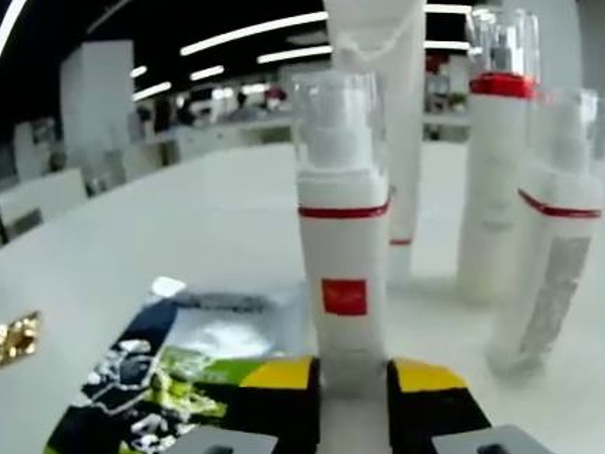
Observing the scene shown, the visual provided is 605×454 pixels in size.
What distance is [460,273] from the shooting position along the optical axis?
163 millimetres

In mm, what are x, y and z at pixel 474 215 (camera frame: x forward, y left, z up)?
(140, -90, 6)

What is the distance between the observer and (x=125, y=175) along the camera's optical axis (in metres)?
3.30

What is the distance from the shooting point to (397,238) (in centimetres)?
17.3

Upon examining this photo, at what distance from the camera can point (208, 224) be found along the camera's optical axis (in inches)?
14.45

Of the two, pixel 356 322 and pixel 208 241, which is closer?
pixel 356 322

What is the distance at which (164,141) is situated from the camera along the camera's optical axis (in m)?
3.14

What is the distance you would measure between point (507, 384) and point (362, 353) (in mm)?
82

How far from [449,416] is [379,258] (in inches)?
2.10

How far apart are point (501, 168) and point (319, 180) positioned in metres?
0.10

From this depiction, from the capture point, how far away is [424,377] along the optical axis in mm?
87

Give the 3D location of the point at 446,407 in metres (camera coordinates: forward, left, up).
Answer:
(0.070, -0.040, -0.055)

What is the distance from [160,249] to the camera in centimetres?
30.9

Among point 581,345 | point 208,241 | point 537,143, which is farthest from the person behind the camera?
point 208,241

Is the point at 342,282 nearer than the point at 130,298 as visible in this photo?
Yes

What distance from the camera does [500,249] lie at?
0.449 feet

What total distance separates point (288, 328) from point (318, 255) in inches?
3.86

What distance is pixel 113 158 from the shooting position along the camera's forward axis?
10.592 feet

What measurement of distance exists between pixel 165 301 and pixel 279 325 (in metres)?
0.09

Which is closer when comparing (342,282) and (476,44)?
(342,282)

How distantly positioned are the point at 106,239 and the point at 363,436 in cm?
40.0

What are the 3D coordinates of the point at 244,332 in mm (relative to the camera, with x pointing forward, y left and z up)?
(166, 35, -60)

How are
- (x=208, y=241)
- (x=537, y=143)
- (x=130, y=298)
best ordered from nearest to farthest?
(x=537, y=143), (x=130, y=298), (x=208, y=241)
